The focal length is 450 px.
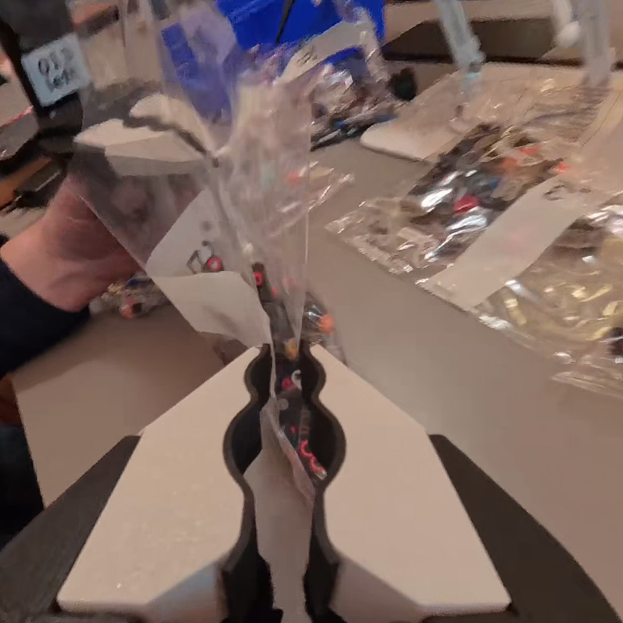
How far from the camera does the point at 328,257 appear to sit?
0.378 metres

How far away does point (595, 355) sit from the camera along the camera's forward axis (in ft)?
0.794

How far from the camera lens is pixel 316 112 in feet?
1.824

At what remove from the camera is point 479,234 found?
33.8cm

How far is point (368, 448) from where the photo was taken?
0.089m

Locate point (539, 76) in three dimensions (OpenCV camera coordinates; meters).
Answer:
(0.213, -0.211, 0.492)

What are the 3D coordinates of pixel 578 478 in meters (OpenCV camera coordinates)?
(0.117, 0.076, 0.196)

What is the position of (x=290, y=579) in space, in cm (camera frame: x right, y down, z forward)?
(-1.0, 12.7, 19.2)

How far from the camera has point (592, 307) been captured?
10.49 inches

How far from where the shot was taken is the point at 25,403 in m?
0.349

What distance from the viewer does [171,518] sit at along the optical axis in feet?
0.227

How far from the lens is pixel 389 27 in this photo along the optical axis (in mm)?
780

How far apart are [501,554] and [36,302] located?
39.2 cm
